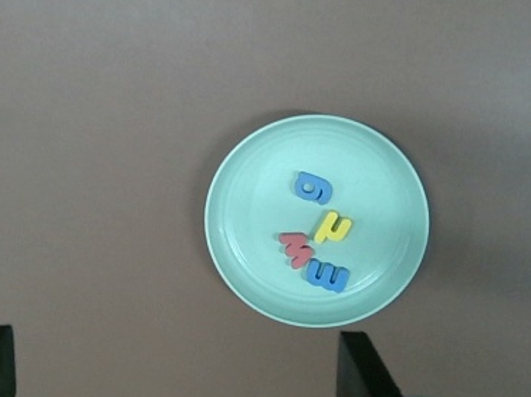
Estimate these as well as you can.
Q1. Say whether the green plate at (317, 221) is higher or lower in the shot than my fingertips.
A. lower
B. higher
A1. B.

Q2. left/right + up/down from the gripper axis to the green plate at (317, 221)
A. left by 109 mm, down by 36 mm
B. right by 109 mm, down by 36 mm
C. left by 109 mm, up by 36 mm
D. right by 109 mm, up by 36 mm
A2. B.

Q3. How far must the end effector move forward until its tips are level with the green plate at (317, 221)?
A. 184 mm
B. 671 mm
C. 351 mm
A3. C.

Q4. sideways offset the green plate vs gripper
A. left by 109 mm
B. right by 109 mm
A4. B.

